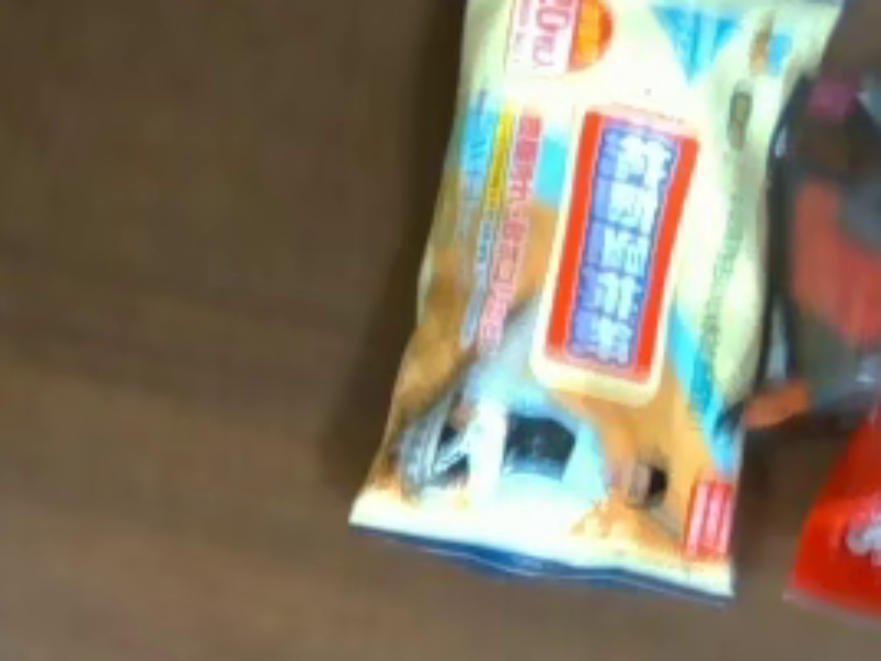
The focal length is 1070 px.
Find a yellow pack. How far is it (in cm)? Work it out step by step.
Location: (645, 34)
Edge pixels: (440, 210), (765, 277)
Size in pixels = sqrt((765 - 440)**2 + (277 - 210)**2) = 332 px
Real size ~ 11.7 cm
Distance = focal length * real size / size in pixels = 1070 * 11.7 / 332 = 37.7 cm
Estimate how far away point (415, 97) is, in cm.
38.7
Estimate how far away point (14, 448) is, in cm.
38.1
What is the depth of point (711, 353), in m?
0.366
